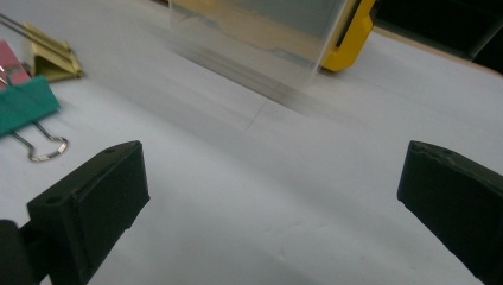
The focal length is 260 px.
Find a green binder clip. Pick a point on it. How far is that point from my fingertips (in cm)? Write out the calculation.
Where the fingertips would meet: at (271, 162), depth ~ 11.2 cm
Green binder clip: at (29, 102), depth ~ 13.4 cm
Forward = object depth - fingertip depth = 13.4 - 11.2 = 2.2 cm
Right of the fingertips ~ -12.5 cm
Down from the fingertips ~ -3.0 cm
Straight-line distance = sqrt(forward**2 + right**2 + down**2) = sqrt(2.2**2 + (-12.5)**2 + (-3.0)**2) = 13.0 cm
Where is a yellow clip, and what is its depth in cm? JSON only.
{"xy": [56, 64], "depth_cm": 16.9}
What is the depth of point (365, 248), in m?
0.132
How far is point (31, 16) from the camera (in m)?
0.211
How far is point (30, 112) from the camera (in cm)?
13.6
